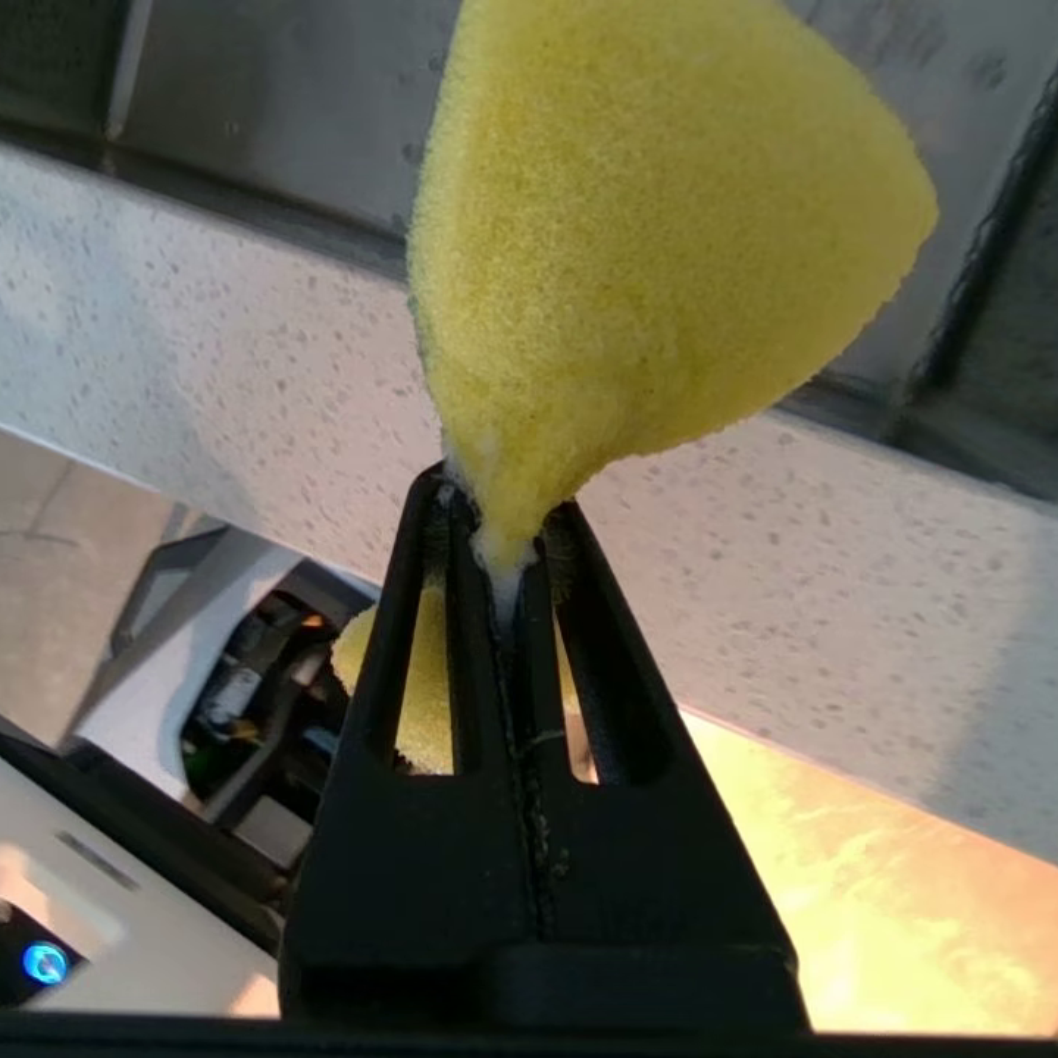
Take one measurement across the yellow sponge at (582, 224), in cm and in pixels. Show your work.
Real span: about 5.1 cm
Edges: (418, 330), (843, 58)
Span in pixels = sqrt((843 - 418)^2 + (330 - 58)^2) = 505 px
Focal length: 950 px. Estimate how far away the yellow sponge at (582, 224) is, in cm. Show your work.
Depth = focal length * real span / span in pixels = 950 * 5.1 / 505 = 9.6 cm
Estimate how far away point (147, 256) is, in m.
0.345
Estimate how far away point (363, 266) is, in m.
0.323
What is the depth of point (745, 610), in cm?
30.6
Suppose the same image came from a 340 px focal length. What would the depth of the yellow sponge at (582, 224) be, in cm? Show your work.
Depth = focal length * real span / span in pixels = 340 * 5.1 / 505 = 3.4 cm
